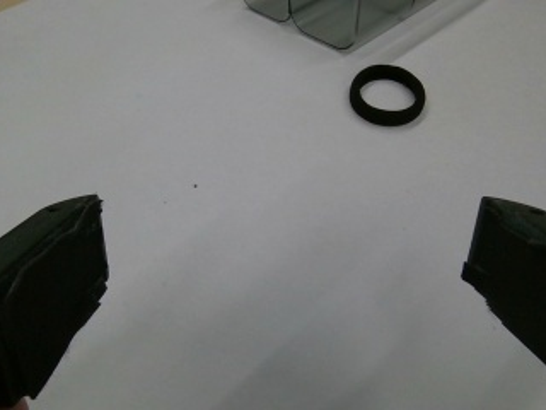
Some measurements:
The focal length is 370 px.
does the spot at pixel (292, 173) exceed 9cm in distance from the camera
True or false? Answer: true
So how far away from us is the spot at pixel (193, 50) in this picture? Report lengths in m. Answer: 0.271m
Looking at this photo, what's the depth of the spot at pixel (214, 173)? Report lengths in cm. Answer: 19.5cm
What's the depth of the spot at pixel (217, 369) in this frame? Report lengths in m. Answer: 0.135m
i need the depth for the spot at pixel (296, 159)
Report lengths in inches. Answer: 7.7in
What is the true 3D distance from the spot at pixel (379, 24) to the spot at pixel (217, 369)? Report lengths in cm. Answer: 24.9cm
